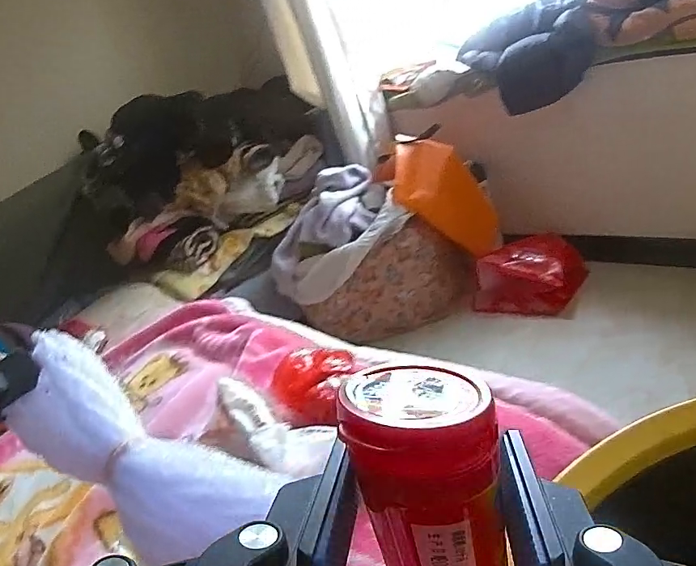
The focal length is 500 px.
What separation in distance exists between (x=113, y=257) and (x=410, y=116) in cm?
141.9

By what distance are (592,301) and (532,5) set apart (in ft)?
3.145

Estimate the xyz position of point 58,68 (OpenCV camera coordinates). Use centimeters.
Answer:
(-157.7, -113.9, 213.2)

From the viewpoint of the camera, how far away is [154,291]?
153.5 centimetres

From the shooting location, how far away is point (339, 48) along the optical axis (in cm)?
181.6

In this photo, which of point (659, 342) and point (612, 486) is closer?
point (612, 486)

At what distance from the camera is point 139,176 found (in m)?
1.752

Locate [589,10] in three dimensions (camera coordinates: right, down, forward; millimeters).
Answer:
(636, -785, 1123)

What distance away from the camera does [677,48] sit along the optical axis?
0.973 metres

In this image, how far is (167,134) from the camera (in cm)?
178.6

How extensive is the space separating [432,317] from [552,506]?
155.1 centimetres

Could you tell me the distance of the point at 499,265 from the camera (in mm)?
1490

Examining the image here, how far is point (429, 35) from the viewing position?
2096 mm

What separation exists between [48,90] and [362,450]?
9.150 feet

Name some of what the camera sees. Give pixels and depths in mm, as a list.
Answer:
- red bottle (430, 502): 88 mm

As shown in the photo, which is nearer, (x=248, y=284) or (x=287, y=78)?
(x=248, y=284)

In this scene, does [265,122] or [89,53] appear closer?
[265,122]

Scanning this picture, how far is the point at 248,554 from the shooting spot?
73mm
